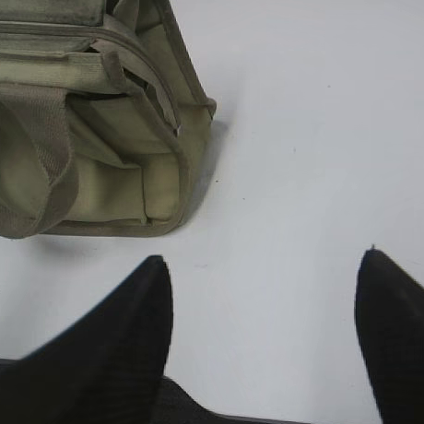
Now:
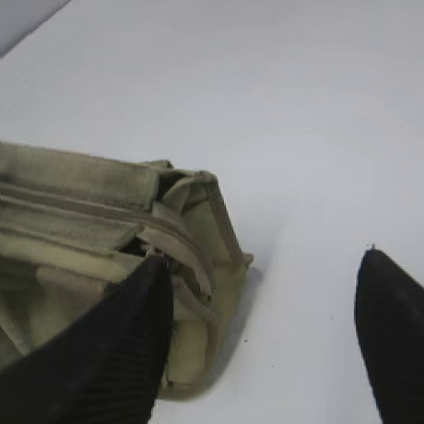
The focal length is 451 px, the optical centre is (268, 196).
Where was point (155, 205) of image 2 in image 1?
[106, 17]
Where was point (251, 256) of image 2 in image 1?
[213, 101]
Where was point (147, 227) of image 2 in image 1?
[100, 39]
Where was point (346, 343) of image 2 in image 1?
[311, 172]
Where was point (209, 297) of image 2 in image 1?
[175, 131]
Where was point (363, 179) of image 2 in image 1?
[319, 32]
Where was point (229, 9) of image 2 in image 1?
out of view
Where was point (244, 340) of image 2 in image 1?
[216, 182]
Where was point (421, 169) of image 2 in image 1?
[375, 16]
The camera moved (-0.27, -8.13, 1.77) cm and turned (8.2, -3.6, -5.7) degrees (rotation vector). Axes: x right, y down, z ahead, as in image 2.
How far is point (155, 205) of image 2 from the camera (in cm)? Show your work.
Same point in image 1: (106, 17)
Lens distortion: small
Without the rotation = (106, 17) rotated by (-8.2, 3.6, 5.7) degrees = (158, 78)
Disparity in y = 78 - 205 = -127 px
Pixels from centre = 78 - 196 = -118 px
Depth = (focal length * move down - pixels from centre * move ahead) / disparity = (451 * (-8.13) - (-118) * 1.77) / (-127) = (-3666.63 - (-208.86)) / (-127) = -3457.77 / (-127) = 27.2 cm
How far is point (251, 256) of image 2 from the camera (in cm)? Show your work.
Same point in image 1: (213, 101)
Lens distortion: small
Without the rotation = (213, 101) rotated by (-8.2, 3.6, 5.7) degrees = (249, 164)
Disparity in y = 164 - 256 = -92 px
Pixels from centre = 164 - 196 = -32 px
Depth = (focal length * move down - pixels from centre * move ahead) / disparity = (451 * (-8.13) - (-32) * 1.77) / (-92) = (-3666.63 - (-56.64)) / (-92) = -3609.99 / (-92) = 39.2 cm
